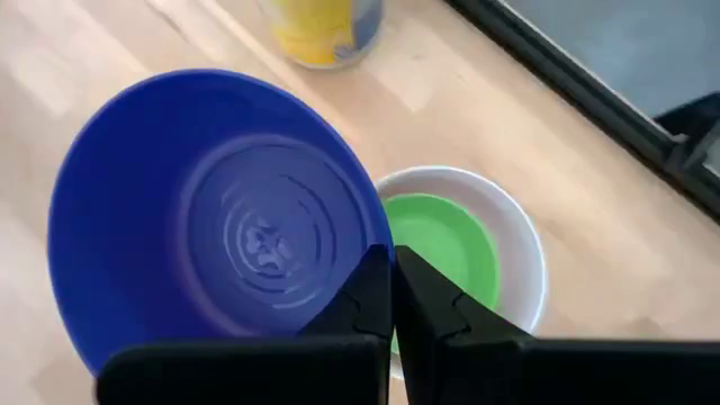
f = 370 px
Q: camera to the blue bowl @ x=215, y=214 longer than camera to the spot at x=645, y=324? Answer in JSON.
A: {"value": false}
Q: Camera-to-spot at x=495, y=221 range, in mm? No need to be exact. Answer in JSON.
A: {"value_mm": 283}
Q: What is the depth value of the spot at x=403, y=56, in mm? No need to be exact. Answer in JSON.
A: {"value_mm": 341}
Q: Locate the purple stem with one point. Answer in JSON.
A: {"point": null}
